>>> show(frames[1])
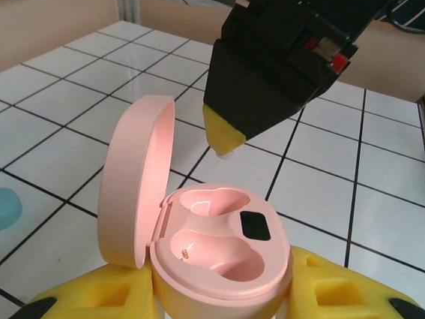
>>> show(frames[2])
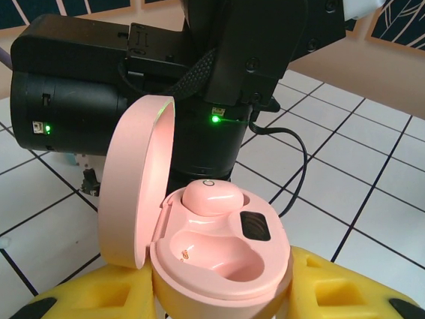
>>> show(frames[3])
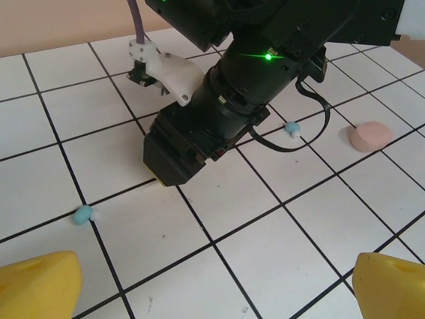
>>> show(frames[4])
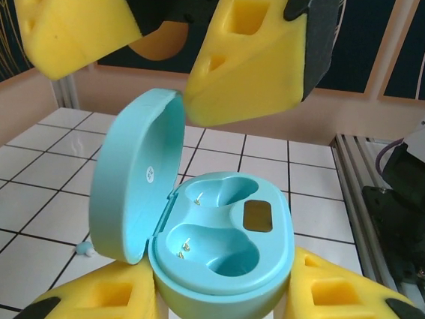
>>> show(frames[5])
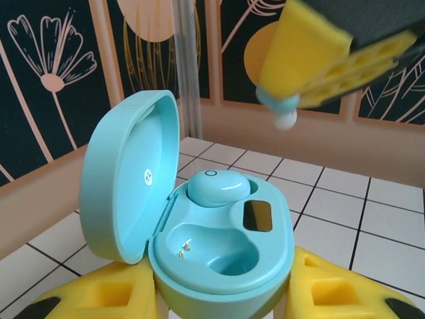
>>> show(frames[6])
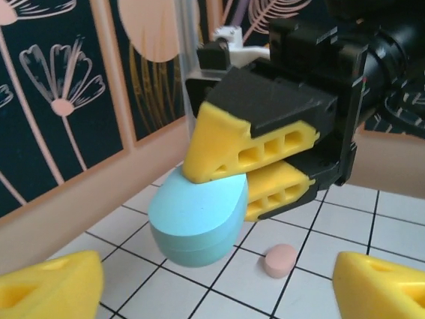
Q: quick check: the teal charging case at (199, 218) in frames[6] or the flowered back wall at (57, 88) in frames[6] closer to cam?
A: The teal charging case.
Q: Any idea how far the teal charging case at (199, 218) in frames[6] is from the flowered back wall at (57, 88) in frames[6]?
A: 19.8 inches.
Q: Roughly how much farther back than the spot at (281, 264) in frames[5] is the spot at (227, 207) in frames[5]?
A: 0.9 inches.
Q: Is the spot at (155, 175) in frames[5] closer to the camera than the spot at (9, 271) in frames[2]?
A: Yes.
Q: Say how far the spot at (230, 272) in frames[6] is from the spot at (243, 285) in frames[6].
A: 1.3 inches.
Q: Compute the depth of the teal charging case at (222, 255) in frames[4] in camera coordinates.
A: 3.3 inches.
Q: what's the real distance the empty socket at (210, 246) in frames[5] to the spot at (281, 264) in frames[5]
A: 0.8 inches.
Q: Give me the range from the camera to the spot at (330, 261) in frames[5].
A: 17.9 inches.
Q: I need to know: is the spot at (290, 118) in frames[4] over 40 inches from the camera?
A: No.
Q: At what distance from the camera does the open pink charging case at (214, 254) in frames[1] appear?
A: 3.2 inches.
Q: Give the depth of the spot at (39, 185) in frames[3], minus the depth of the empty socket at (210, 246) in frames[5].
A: 9.5 inches.
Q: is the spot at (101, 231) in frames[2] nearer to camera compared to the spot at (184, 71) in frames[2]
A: Yes.
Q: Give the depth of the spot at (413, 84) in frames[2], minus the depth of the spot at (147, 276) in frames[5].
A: 23.0 inches.
